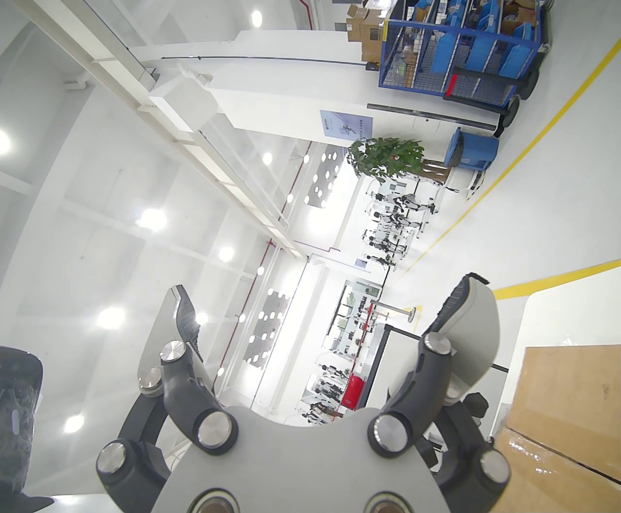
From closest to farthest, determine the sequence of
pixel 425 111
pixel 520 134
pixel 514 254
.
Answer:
pixel 514 254, pixel 520 134, pixel 425 111

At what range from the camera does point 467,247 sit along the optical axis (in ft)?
9.479

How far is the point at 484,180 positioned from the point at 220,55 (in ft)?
16.341

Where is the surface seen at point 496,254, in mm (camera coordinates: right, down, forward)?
(1810, -96, 2113)

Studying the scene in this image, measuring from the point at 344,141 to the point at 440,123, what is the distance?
4.959 feet

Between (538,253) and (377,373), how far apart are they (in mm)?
1595

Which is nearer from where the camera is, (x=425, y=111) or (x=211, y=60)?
(x=425, y=111)

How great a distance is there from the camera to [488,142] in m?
2.872

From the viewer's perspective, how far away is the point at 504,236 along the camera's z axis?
2.071 meters

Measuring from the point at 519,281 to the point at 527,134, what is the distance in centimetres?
168.5

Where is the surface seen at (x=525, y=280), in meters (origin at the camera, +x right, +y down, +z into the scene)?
(1.585, 0.104, 1.591)

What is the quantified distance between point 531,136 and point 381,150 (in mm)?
1663

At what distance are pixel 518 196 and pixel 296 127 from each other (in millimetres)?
3529

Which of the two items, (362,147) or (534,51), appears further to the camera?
(362,147)

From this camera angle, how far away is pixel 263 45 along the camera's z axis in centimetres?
395.8

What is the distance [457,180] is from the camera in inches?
127.06

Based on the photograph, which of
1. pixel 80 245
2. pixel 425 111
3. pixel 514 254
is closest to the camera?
pixel 514 254

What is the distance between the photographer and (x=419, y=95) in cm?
305.0

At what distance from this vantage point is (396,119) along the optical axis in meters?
3.198

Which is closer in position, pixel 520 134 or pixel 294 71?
pixel 520 134

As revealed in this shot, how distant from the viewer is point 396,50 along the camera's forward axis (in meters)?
2.843

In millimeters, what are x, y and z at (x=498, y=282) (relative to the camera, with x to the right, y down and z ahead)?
(1659, 153, 1919)

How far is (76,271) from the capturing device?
4080mm
